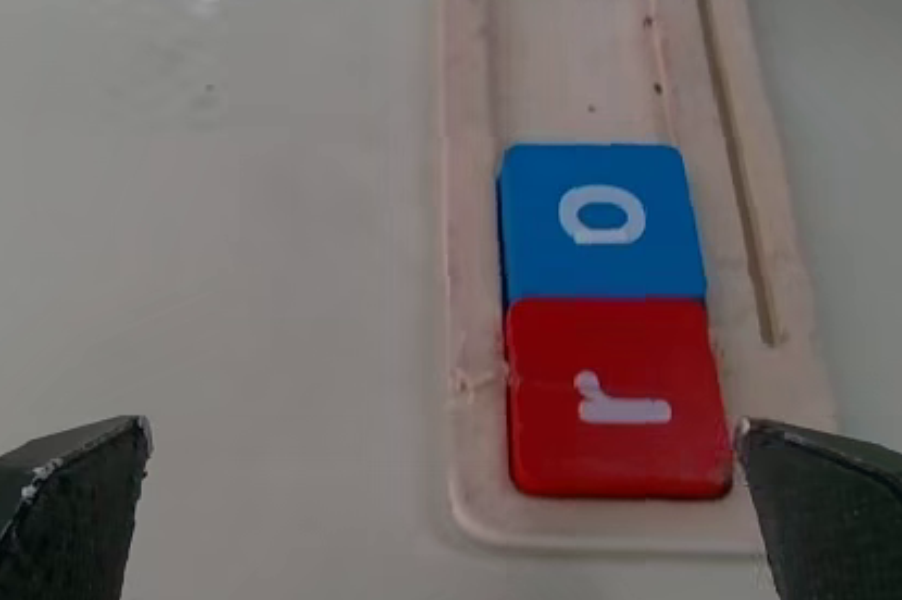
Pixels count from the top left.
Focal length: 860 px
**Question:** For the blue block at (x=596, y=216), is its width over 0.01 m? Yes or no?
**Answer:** Yes

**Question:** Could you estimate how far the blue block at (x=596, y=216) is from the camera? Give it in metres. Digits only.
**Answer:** 0.143

